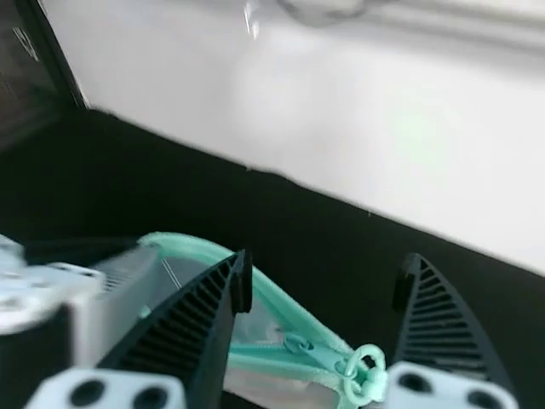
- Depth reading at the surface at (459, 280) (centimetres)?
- About 42.0 cm
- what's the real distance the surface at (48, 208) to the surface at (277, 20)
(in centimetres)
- About 37.0 cm
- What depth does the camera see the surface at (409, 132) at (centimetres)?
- About 39.3 cm
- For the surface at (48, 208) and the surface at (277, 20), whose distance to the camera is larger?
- The surface at (48, 208)
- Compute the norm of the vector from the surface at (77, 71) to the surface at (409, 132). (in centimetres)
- About 50.1 cm
